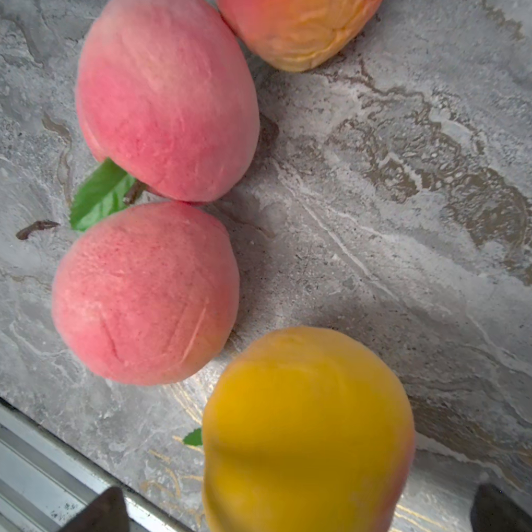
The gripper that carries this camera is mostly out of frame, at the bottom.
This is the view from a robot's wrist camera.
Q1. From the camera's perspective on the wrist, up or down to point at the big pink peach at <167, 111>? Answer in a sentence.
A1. Per the wrist feed, pointing the jaws at the big pink peach at <167, 111> needs a move up.

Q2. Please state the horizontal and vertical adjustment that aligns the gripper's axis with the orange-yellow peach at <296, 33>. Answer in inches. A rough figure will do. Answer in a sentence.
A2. To point right at the orange-yellow peach at <296, 33>, I need to shift 0 inches to the left and 5 inches up.

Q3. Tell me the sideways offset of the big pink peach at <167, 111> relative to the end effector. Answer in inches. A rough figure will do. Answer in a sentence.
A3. The lateral shift required before the jaws line up with the big pink peach at <167, 111> is 2 inches to the left.

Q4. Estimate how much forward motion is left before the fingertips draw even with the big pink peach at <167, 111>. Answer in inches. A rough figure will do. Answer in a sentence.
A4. Along the tool axis, the big pink peach at <167, 111> sits beyond the tool tip by 3 inches.

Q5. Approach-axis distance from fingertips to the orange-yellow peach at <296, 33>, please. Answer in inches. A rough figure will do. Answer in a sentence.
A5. To be level with the orange-yellow peach at <296, 33>, the gripper must still advance 4 inches.

